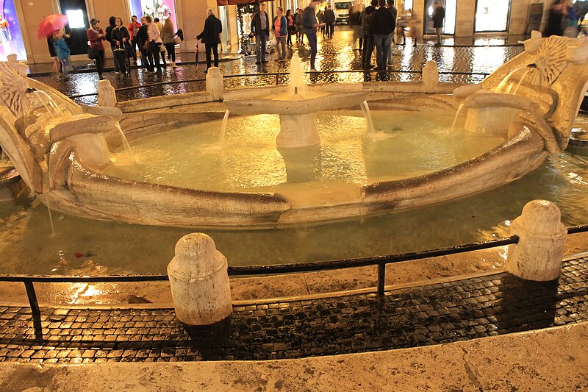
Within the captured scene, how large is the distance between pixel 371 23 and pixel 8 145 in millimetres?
9284

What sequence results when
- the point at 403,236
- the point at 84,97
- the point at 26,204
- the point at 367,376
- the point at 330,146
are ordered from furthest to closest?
the point at 84,97, the point at 330,146, the point at 26,204, the point at 403,236, the point at 367,376

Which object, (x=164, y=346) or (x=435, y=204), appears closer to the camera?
(x=164, y=346)

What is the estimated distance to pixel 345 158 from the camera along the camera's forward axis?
6.77m

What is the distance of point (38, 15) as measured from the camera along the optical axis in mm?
19719

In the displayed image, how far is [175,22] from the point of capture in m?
20.7

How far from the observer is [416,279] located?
12.8 feet

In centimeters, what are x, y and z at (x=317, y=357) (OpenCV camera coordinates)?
(13, 90, 285)

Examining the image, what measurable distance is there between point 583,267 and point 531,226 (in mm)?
686

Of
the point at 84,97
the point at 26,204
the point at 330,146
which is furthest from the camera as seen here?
the point at 84,97

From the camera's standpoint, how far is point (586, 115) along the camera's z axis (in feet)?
28.7

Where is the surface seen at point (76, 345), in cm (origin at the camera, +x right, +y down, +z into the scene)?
(-139, 95, 328)

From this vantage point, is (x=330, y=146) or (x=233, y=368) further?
(x=330, y=146)

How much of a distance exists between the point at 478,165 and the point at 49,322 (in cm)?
434

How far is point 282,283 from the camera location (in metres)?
3.91

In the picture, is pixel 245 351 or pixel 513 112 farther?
pixel 513 112

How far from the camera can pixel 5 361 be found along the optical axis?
9.89ft

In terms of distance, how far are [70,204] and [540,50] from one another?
6204 millimetres

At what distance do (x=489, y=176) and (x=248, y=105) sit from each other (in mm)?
3015

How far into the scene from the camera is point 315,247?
475 cm

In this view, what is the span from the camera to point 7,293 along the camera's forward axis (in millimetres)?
3916

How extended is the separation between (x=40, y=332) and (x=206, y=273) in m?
1.21

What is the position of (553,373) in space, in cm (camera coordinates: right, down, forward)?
(133, 91, 263)
